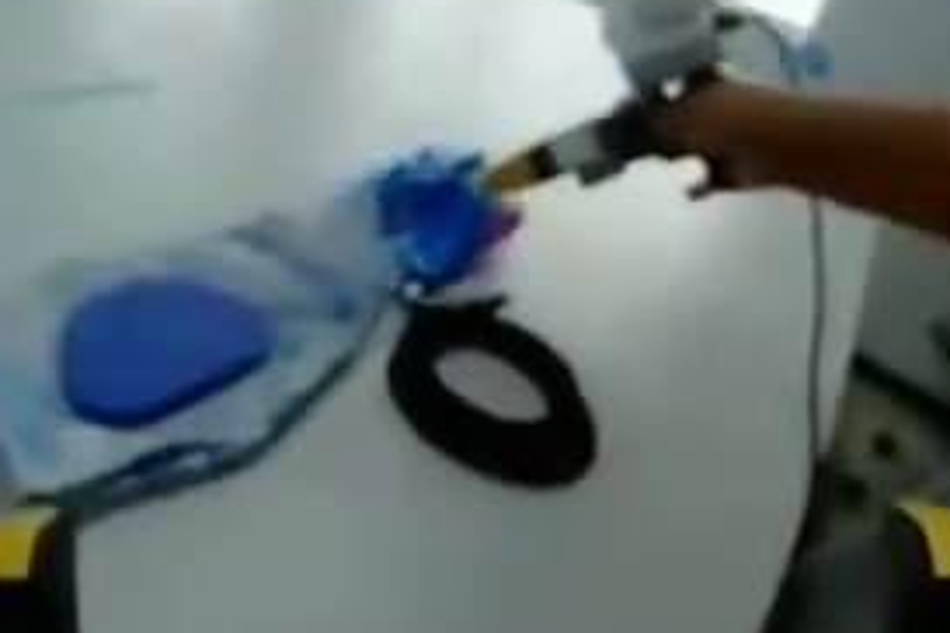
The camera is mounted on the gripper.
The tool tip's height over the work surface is 133 mm.
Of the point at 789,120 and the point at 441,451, the point at 441,451 is lower.
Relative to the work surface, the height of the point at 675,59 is 168 mm.
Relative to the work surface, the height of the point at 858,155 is 171 mm.
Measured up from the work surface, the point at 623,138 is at 116 mm.
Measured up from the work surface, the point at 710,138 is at 135 mm.
